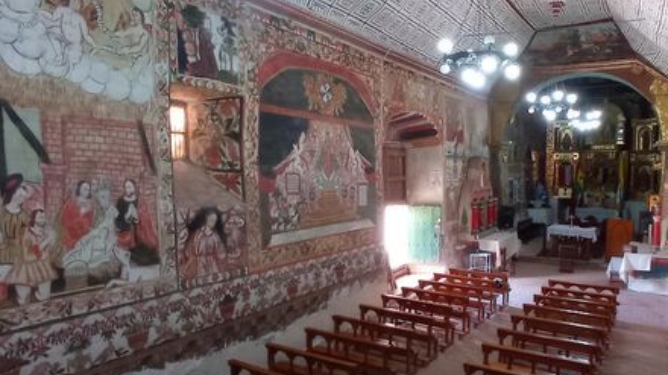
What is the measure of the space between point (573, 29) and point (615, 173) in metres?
12.7

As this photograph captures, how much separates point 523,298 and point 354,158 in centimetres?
571

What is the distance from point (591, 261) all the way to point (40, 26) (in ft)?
54.2

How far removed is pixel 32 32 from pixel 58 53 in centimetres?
29

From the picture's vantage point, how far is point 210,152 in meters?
7.46

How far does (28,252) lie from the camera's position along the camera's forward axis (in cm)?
517

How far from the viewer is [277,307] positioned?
8155 millimetres

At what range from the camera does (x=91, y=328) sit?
5.64 m

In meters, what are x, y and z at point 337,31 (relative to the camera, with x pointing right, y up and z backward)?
(0.08, 2.91, -9.54)

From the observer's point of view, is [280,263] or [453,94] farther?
[453,94]

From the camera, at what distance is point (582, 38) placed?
15.3 meters

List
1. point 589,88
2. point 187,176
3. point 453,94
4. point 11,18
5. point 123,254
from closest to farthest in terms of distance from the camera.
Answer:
point 11,18, point 123,254, point 187,176, point 453,94, point 589,88

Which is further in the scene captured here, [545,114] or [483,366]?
[545,114]

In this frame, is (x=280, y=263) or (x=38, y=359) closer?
(x=38, y=359)

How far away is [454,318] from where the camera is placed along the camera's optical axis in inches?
392

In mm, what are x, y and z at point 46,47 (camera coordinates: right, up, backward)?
(-2930, 1421, -5340)

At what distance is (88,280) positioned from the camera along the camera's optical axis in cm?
565

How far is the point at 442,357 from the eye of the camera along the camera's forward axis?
845cm

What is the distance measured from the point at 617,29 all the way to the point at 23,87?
49.4ft

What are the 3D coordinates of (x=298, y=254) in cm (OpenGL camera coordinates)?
(-60, -115, -867)

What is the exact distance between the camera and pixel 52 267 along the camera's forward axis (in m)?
5.36

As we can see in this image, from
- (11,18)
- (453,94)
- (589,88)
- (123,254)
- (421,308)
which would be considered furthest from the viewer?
(589,88)

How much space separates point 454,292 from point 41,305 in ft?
25.7
